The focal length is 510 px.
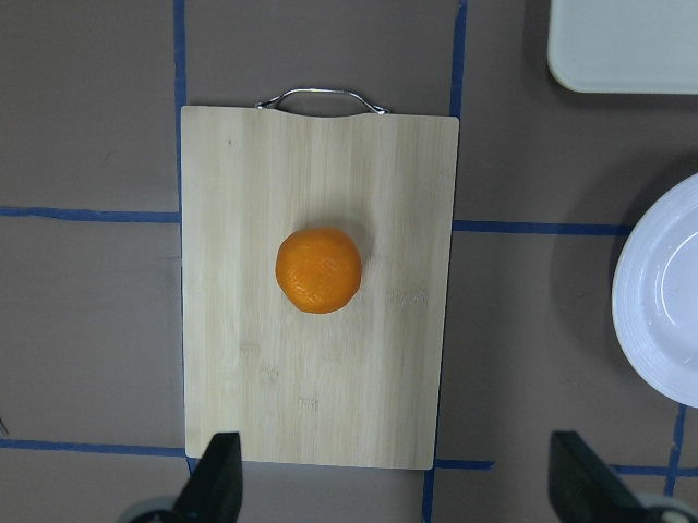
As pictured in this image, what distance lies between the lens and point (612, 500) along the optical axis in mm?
111

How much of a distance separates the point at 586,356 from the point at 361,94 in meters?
0.32

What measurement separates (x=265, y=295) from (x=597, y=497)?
37.4 cm

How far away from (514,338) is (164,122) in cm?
37.7

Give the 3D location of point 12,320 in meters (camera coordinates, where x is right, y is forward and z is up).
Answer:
(-0.328, 0.487, -0.055)

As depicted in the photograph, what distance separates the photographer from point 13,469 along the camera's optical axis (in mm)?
515

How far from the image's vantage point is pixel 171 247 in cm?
47.1

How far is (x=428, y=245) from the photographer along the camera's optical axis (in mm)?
453

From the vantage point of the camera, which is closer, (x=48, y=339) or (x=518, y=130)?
(x=518, y=130)

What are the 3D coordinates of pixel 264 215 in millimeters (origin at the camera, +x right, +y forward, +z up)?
(-78, 452, 43)

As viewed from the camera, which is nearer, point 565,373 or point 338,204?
point 338,204

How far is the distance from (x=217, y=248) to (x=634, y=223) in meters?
0.38

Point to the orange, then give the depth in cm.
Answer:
(316, 269), 38.9 cm

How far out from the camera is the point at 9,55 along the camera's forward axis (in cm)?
44.5

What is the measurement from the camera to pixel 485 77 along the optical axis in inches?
17.26

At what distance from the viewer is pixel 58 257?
476 mm

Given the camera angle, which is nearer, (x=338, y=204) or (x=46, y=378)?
(x=338, y=204)

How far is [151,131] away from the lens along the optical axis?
45.3 centimetres
